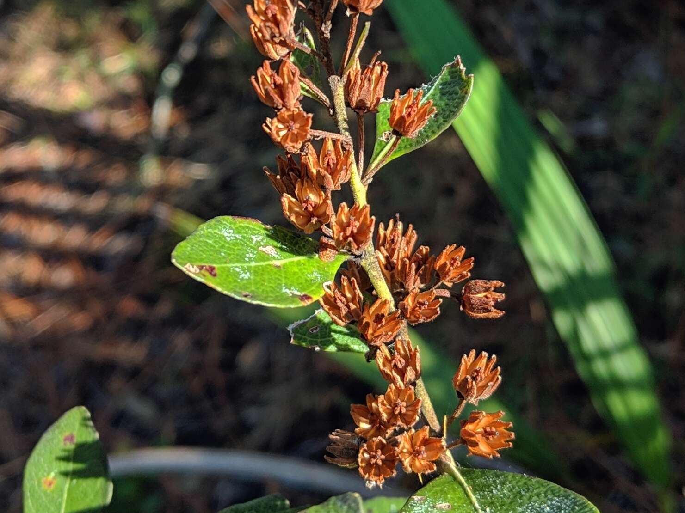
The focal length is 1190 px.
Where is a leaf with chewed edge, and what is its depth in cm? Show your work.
Pixel: (255, 261)
Opposite edges: (177, 246), (332, 277)
Size in pixels = √((332 − 177)² + (277 − 246)²) = 158 px
True size ≈ 1.7 cm
Depth = focal length × true size ÷ size in pixels = 1190 × 1.7 ÷ 158 = 12.8 cm
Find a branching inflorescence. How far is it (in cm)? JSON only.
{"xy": [338, 162], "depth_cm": 12.3}
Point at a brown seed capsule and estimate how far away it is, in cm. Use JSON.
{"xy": [272, 23], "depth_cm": 12.5}
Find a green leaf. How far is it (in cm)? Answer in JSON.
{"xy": [541, 215], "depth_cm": 26.2}
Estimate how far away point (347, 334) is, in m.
0.131
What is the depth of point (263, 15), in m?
0.125
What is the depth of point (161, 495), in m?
0.327
